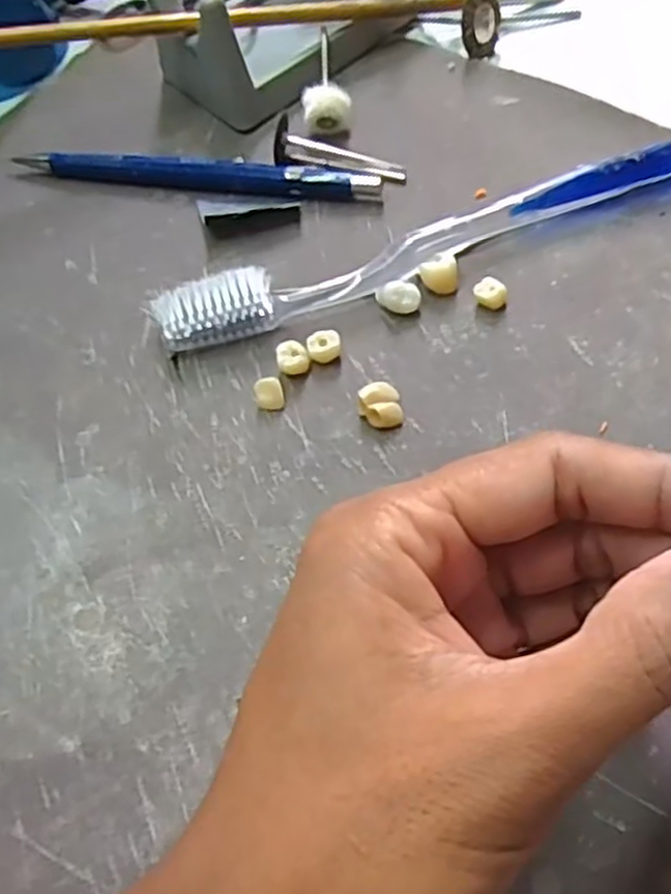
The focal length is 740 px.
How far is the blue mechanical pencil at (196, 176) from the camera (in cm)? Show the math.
Edge pixels: (13, 162), (382, 188)
True size across the line of sight ≈ 13.2 cm
Size in pixels = √((382 − 13)² + (188 − 162)²) = 370 px
Distance from the camera = focal length × true size / size in pixels = 740 × 13.2 / 370 = 26.4 cm
